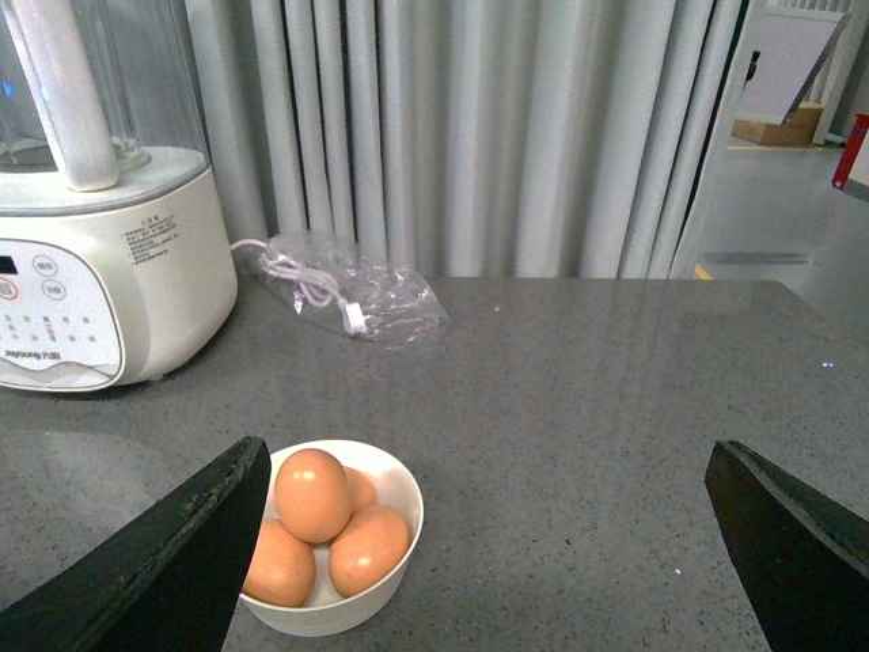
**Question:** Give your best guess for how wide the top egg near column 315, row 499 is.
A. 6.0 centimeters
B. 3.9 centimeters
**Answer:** B.

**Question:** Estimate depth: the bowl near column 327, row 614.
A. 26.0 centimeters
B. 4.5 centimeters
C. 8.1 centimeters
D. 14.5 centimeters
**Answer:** A.

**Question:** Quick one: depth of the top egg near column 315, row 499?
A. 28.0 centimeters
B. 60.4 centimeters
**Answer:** A.

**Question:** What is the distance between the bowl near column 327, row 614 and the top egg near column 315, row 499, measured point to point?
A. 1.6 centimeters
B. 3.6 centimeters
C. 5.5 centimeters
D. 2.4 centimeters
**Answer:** C.

